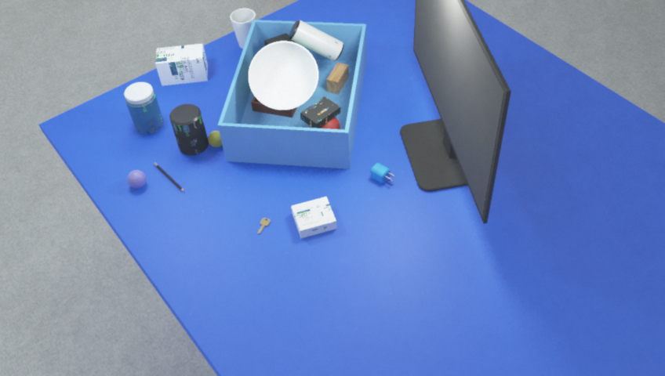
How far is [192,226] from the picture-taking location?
5.259 feet

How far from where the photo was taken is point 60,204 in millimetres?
2884

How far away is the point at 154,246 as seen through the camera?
5.159 feet

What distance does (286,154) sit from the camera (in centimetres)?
168.5

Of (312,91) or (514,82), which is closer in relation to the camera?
(312,91)

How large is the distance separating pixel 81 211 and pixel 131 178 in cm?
131.7

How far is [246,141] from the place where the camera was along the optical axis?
5.472ft

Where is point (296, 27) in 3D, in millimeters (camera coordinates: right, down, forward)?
(-88, -399, 1782)

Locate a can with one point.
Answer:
(189, 129)

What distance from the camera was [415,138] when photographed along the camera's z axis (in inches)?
68.31

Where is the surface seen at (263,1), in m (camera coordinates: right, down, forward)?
(-0.356, -0.967, 3.733)

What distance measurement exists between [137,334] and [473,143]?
153.3 centimetres

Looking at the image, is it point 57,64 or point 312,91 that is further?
point 57,64

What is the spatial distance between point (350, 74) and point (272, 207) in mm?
487

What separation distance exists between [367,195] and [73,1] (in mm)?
2811

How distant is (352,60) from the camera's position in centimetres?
194.7

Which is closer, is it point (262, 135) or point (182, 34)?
point (262, 135)

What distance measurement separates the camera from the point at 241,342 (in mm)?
1406
